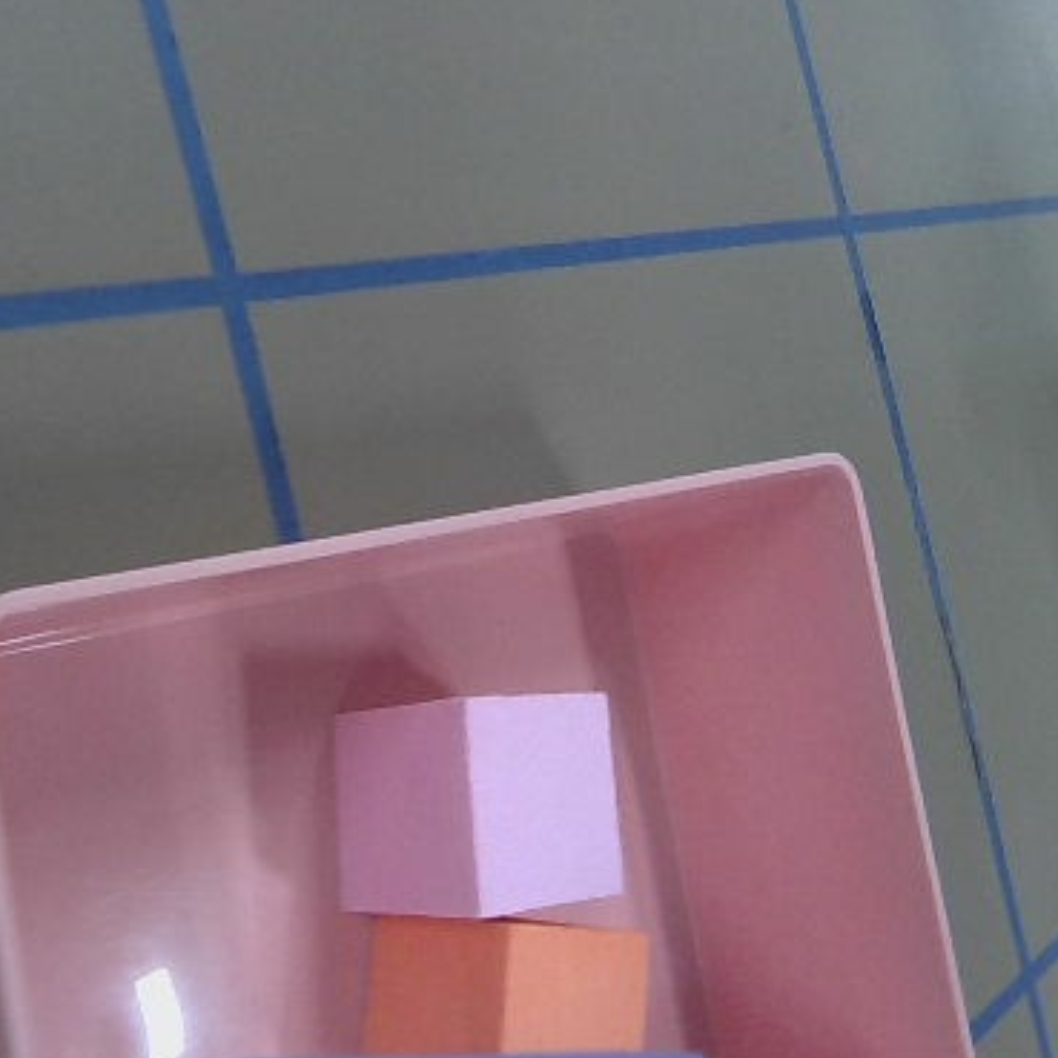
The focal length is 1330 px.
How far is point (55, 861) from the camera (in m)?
0.34
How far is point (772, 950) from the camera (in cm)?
45.5
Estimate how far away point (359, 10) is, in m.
0.46
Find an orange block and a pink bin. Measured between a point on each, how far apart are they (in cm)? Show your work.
Orange block: at (454, 984), depth ≈ 36.9 cm
Pink bin: at (90, 804), depth ≈ 34.8 cm
Offset in the image plane ≈ 11.1 cm
Depth offset = 36.9 − 34.8 = 2.1 cm
Distance = √(offset in the image plane² + depth offset²) = √(11.1² + 2.1²) = 11.3 cm
